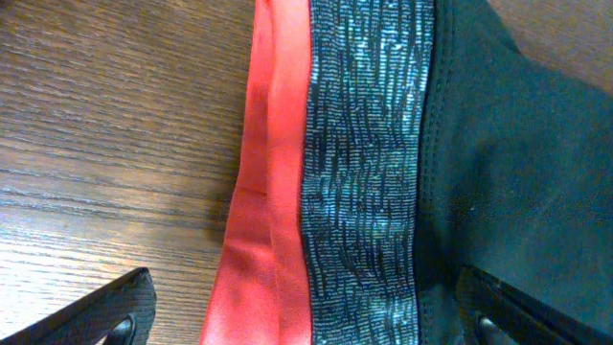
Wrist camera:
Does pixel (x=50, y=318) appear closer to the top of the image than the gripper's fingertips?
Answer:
Nope.
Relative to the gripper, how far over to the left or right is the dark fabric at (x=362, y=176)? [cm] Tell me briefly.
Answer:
2.1 cm right, approximately.
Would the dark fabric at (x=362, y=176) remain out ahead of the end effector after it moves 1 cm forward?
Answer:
Yep
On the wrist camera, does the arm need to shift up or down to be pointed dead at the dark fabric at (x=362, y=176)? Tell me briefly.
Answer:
Up, in its own frame.
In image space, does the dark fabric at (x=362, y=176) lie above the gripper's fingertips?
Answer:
Yep.
